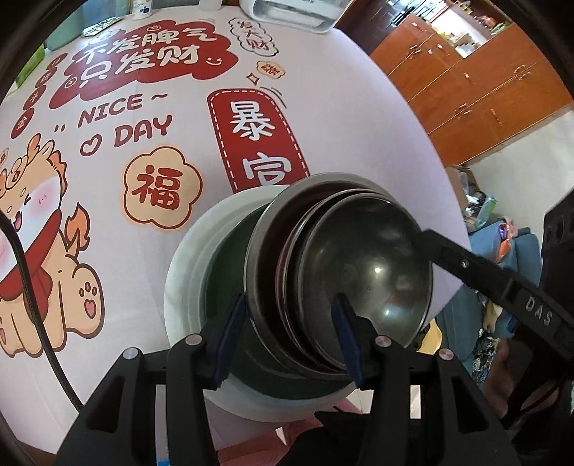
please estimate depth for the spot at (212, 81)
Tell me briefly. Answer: 231 mm or so.
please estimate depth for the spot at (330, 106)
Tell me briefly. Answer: 302 mm or so.
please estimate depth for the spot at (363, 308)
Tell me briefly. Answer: 128 mm or so.
